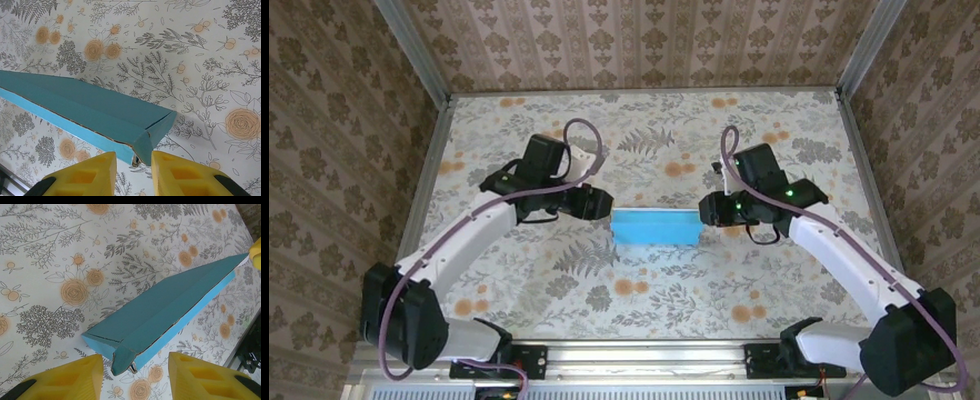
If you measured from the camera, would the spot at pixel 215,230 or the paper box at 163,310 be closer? The paper box at 163,310.
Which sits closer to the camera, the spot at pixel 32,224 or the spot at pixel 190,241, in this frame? The spot at pixel 32,224.
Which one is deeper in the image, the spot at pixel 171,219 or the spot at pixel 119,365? The spot at pixel 171,219.
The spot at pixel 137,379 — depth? 0.265 m.
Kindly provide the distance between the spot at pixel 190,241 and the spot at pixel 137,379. 0.332 m.
